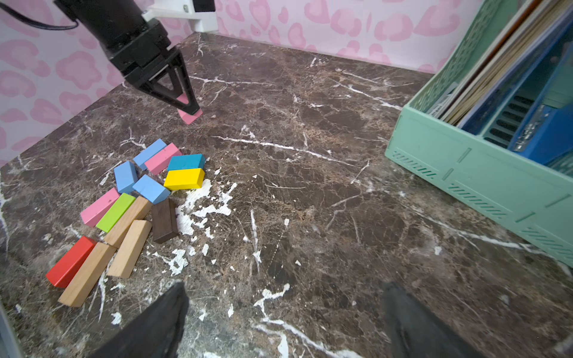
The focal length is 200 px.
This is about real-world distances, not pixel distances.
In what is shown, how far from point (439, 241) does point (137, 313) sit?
39.0 cm

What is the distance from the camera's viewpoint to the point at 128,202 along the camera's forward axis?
1.082ft

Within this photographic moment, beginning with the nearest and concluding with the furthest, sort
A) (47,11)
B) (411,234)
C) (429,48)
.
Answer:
(411,234) < (429,48) < (47,11)

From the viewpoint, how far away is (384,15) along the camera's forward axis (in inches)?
16.67

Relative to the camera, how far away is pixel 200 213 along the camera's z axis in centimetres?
31.7

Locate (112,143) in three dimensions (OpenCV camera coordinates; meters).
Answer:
(-0.377, -0.073, 0.439)

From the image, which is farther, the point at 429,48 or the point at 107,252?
the point at 429,48

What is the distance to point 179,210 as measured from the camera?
1.072 feet

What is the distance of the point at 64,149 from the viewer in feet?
1.49

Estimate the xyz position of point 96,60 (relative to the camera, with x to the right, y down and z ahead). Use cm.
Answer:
(-52.2, -30.9, 55.8)

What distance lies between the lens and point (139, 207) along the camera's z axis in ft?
1.06

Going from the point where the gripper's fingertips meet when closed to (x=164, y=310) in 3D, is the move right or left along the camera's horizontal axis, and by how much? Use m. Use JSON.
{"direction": "left", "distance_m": 0.047}

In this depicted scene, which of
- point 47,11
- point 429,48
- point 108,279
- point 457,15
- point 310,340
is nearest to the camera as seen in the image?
point 310,340

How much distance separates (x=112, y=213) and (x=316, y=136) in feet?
1.18

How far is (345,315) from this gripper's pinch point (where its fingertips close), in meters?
0.17

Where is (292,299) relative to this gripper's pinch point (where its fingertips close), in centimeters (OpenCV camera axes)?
(1.0, 8.2, 14.3)

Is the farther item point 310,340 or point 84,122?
point 84,122

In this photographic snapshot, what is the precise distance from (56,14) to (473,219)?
2.987 ft

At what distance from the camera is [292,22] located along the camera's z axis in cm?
53.8

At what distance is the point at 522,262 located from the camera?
0.23 m

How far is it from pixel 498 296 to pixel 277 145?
0.34 meters

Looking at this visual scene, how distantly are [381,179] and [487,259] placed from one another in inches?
5.65

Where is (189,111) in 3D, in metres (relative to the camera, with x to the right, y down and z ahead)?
(-0.134, -0.090, 0.284)

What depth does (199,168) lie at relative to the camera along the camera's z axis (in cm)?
35.4

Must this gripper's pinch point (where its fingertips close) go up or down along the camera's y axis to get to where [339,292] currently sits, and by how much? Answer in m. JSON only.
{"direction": "down", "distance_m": 0.073}

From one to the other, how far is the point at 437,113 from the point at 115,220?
48.4cm

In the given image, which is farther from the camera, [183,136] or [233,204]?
[183,136]
